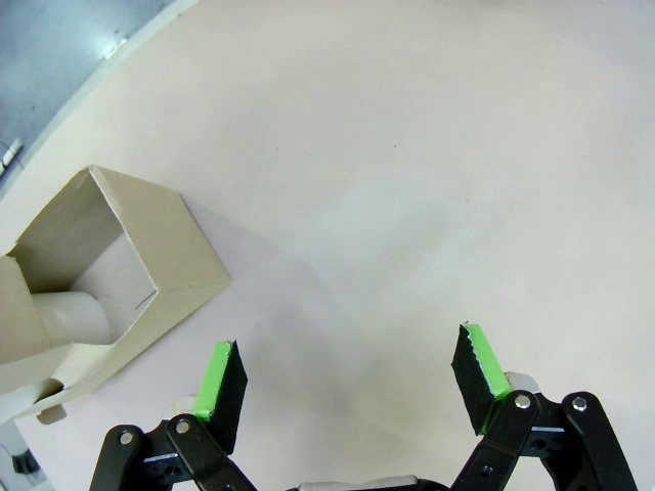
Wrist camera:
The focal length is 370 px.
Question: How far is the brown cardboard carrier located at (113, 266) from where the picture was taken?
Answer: 10.4 inches.

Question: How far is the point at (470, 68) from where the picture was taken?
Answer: 9.3 inches.

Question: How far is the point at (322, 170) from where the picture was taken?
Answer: 9.7 inches.

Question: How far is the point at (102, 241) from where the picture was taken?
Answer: 10.0 inches.

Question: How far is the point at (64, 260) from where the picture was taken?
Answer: 9.2 inches.

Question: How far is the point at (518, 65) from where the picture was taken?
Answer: 9.1 inches.

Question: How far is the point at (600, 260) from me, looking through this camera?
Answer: 8.5 inches.

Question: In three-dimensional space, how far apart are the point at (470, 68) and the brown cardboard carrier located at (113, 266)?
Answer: 12.4 inches.

